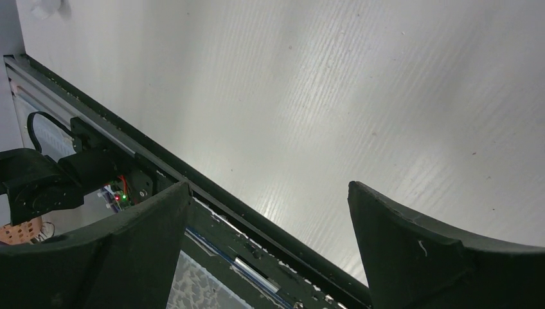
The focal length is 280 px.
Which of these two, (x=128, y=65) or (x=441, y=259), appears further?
(x=128, y=65)

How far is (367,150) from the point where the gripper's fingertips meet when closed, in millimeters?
123

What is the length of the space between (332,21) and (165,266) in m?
0.201

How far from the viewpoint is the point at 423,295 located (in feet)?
0.253

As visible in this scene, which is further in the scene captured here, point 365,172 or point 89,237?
point 365,172

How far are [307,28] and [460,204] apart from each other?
18.4cm

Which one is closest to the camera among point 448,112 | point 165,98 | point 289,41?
point 448,112

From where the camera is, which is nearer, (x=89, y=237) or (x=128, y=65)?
(x=89, y=237)

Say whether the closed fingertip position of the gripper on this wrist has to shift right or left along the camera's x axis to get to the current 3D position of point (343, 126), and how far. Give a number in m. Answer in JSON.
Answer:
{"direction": "right", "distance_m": 0.064}

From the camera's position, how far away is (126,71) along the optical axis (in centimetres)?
35.7

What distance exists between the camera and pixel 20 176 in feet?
1.049

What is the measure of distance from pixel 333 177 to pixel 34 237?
0.870 metres

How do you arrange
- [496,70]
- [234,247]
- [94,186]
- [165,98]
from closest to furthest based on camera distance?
[496,70], [165,98], [234,247], [94,186]

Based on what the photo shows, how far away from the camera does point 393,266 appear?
0.096 meters

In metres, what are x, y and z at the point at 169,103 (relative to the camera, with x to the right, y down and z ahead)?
(-0.123, -0.063, 0.338)

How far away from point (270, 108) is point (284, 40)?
63 millimetres

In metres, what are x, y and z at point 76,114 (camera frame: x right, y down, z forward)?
(-0.324, -0.068, 0.457)

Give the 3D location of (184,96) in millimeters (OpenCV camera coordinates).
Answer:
(-101, -68, 321)

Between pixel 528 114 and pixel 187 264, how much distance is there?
0.449 m

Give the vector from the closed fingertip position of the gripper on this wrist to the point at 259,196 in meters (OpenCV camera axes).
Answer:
(-0.012, 0.030, 0.169)

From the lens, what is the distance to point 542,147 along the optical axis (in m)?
0.178

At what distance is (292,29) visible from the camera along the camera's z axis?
23.1 cm

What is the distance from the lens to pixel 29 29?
438mm

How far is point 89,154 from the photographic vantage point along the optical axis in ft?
1.338

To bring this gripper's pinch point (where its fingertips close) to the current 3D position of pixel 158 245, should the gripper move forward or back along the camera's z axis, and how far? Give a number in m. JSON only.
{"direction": "back", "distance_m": 0.042}

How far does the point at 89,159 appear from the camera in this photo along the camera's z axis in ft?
1.316

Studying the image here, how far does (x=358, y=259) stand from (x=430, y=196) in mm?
102
